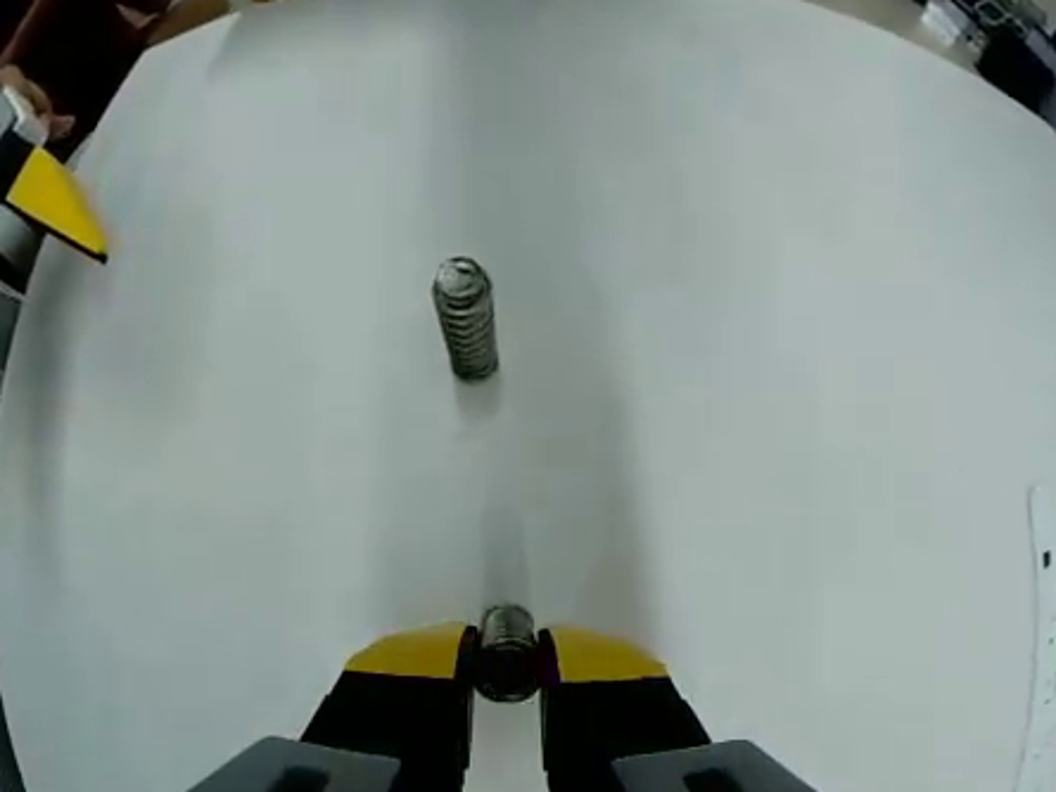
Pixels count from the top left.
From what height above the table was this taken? 16.5 cm.
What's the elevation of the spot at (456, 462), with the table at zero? 0.0 cm.
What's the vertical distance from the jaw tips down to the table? 2.7 cm.
